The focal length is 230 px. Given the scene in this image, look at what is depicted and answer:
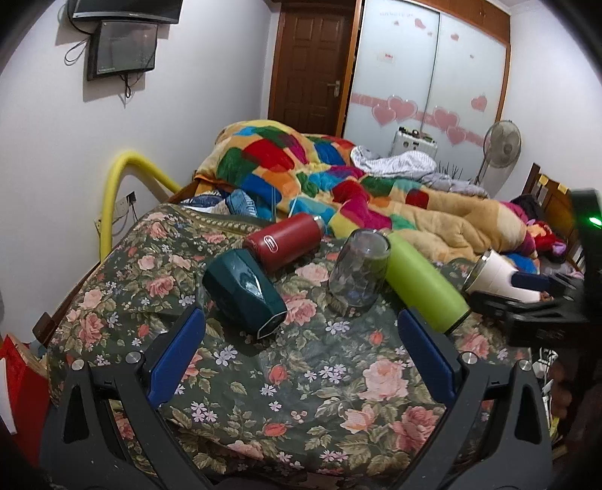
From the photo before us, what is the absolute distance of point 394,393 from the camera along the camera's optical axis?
0.663 ft

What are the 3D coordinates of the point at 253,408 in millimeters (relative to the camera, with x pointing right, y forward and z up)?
(-48, 184, -165)

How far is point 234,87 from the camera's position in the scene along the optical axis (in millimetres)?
1763

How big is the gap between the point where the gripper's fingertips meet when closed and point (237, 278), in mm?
123

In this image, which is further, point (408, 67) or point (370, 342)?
point (408, 67)

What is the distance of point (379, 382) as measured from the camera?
214mm

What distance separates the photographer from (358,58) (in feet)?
5.005

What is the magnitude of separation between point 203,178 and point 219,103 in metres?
1.354

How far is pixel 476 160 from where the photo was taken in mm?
1694

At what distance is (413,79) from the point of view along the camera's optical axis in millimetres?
1500

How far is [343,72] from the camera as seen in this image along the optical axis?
2050 millimetres

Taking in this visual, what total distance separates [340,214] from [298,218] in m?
0.277

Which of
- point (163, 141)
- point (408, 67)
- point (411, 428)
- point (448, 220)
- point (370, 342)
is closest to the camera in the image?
point (411, 428)

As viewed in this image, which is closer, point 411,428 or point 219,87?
point 411,428

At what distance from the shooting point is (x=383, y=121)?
180.7 centimetres

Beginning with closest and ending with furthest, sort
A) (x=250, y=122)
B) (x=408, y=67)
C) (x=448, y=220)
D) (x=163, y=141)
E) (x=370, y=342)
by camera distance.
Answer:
(x=370, y=342) → (x=448, y=220) → (x=250, y=122) → (x=163, y=141) → (x=408, y=67)

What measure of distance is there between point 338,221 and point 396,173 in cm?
45.7

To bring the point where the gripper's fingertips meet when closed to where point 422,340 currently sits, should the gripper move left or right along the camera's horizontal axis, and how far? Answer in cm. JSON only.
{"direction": "right", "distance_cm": 5.2}

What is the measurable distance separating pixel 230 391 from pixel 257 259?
166 mm

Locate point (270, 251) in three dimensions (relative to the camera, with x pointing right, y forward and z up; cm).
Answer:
(-4.0, 29.5, -1.1)

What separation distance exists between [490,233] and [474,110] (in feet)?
5.929

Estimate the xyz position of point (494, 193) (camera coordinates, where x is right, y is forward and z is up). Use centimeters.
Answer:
(178.5, 155.9, 45.6)

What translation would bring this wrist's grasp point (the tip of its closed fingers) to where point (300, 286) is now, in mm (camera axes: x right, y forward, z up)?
(-1, 187, -25)

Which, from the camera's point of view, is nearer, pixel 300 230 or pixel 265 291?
pixel 265 291

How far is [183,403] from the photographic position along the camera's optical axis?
0.173 metres

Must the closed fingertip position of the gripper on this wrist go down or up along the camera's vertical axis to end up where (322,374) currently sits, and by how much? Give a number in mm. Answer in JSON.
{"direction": "down", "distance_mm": 106}

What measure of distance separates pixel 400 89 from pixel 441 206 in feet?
5.200
